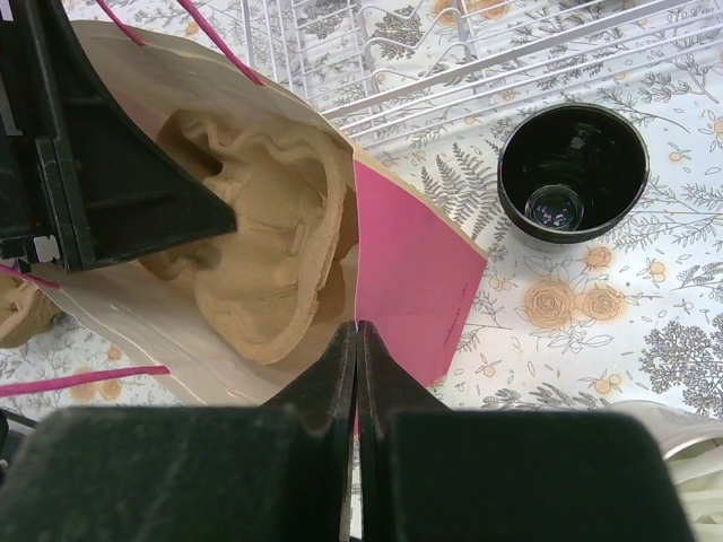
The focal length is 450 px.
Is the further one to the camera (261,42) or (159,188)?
(261,42)

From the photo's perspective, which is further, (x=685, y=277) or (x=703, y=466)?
(x=685, y=277)

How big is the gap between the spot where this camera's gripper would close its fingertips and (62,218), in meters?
0.114

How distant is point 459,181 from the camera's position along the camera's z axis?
420 mm

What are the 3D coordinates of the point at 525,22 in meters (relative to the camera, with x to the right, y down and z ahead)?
(0.160, -0.248, 0.428)

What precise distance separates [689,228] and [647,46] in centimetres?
16.3

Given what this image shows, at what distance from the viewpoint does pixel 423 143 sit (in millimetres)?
437

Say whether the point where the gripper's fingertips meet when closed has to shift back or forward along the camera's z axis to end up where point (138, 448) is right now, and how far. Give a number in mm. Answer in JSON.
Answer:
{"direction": "back", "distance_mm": 117}

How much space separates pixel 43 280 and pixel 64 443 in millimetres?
184

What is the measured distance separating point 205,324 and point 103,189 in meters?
0.081

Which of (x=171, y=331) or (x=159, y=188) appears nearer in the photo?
(x=159, y=188)

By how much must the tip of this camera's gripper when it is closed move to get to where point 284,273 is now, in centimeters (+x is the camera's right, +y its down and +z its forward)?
(-3.9, -2.0, 8.1)

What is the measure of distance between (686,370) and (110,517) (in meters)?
0.417

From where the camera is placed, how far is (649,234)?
366mm

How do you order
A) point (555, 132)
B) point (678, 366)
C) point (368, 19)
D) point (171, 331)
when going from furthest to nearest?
point (368, 19) > point (678, 366) > point (555, 132) > point (171, 331)

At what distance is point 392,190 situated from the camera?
0.157 metres

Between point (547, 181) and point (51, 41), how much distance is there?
336 mm

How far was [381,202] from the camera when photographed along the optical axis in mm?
154

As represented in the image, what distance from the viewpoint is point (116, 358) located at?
1.627ft

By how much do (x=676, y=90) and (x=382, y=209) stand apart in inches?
14.66

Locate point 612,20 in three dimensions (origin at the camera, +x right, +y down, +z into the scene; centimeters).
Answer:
(18.9, -19.2, 33.1)

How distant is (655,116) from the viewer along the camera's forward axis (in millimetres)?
380

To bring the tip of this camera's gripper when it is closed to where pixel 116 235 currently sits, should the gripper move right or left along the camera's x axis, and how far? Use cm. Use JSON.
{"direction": "left", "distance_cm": 10.2}

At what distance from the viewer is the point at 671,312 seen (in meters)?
0.352

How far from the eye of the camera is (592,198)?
343mm

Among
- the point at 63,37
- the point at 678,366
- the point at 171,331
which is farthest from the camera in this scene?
the point at 678,366

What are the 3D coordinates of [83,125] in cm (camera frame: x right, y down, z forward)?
(-10.8, -5.8, 16.9)
